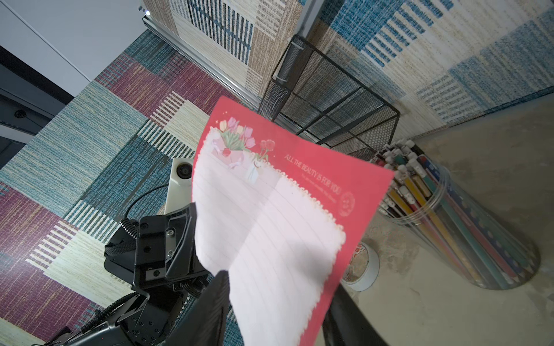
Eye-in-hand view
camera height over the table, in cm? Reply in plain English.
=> The lens's height over the table is 31.6 centimetres.
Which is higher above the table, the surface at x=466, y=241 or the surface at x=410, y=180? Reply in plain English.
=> Of the surface at x=466, y=241 and the surface at x=410, y=180, the surface at x=410, y=180 is higher.
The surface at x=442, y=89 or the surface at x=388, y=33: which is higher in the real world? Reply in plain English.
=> The one that's higher is the surface at x=388, y=33.
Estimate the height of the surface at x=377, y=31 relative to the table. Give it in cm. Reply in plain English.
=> Relative to the table, the height of the surface at x=377, y=31 is 24.3 centimetres.
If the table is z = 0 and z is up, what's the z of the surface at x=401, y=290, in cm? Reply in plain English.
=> The surface at x=401, y=290 is 0.0 centimetres above the table.
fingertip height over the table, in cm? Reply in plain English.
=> To bring its tips level with the table, the hand must descend 27.7 centimetres.
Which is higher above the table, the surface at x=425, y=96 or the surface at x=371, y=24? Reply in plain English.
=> Of the surface at x=425, y=96 and the surface at x=371, y=24, the surface at x=371, y=24 is higher.
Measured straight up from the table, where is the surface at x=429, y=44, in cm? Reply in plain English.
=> The surface at x=429, y=44 is 15.9 centimetres above the table.
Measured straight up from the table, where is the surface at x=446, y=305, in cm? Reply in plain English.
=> Measured up from the table, the surface at x=446, y=305 is at 0.0 centimetres.
